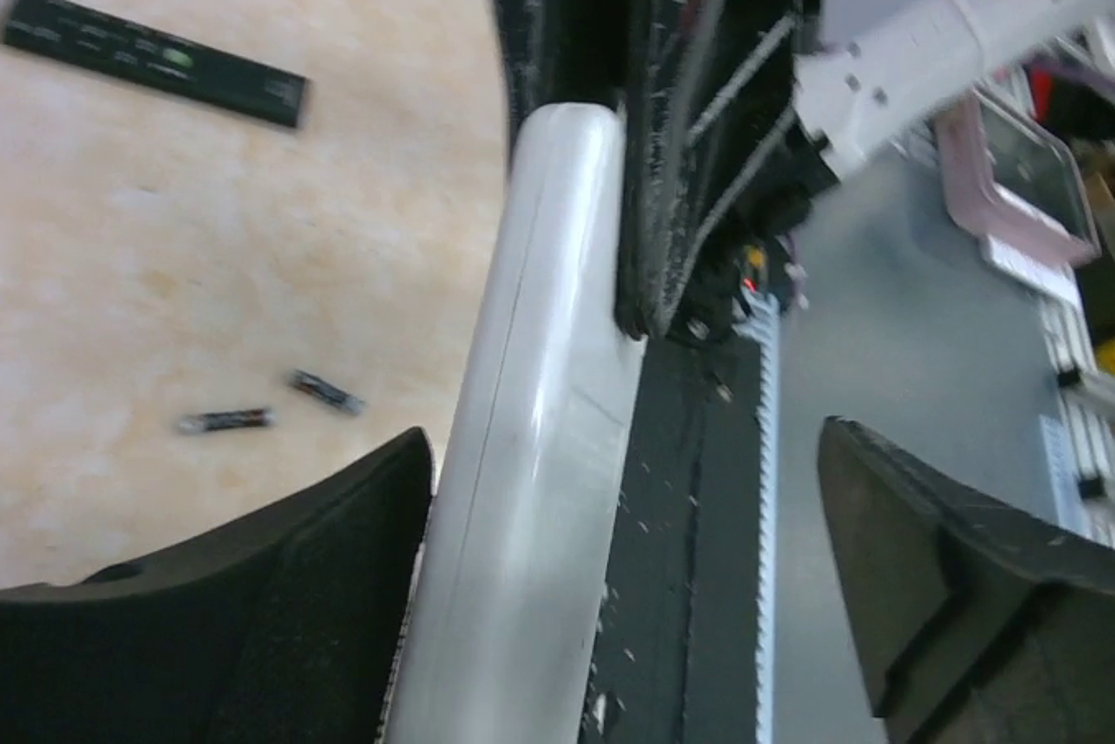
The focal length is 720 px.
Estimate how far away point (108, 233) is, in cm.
37.2
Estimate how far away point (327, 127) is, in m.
0.46
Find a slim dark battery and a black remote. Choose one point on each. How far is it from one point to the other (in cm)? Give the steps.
Slim dark battery: pixel (305, 381), depth ≈ 38.5 cm
Black remote: pixel (53, 27), depth ≈ 39.2 cm
Offset across the image ≈ 24.4 cm
Depth offset = 39.2 − 38.5 = 0.7 cm
Straight-line distance = √(offset across the image² + depth offset²) = √(24.4² + 0.7²) = 24.4 cm
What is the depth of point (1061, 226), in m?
0.80
